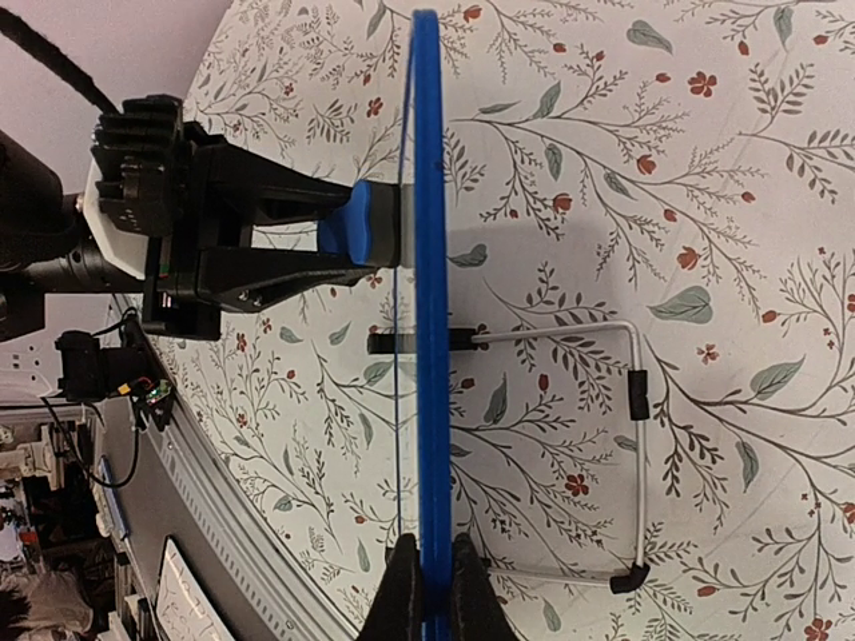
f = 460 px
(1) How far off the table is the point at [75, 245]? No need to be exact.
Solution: ~8 inches
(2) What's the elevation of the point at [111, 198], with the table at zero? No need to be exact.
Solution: ~8 inches
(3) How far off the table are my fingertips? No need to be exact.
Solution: ~6 inches
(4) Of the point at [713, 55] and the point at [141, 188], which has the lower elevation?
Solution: the point at [713, 55]
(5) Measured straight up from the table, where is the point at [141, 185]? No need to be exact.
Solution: ~8 inches
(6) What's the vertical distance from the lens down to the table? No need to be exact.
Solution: ~10 inches
